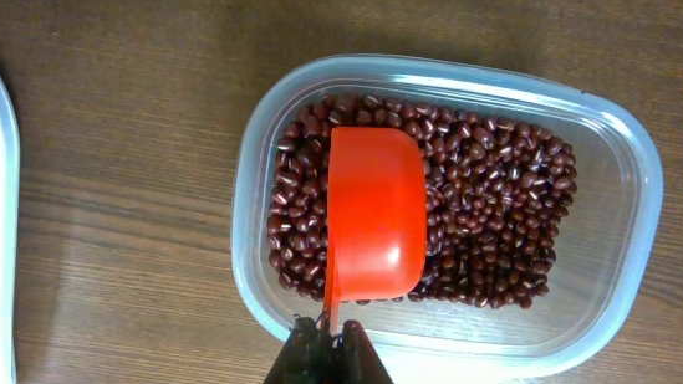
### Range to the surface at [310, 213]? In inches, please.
6.7 in

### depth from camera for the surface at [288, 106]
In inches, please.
5.8 in

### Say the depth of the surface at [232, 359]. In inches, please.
9.5 in

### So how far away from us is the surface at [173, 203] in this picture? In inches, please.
8.8 in

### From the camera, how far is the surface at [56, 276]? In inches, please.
9.0 in

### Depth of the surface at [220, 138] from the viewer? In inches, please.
8.6 in

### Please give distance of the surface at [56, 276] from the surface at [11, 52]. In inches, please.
4.9 in

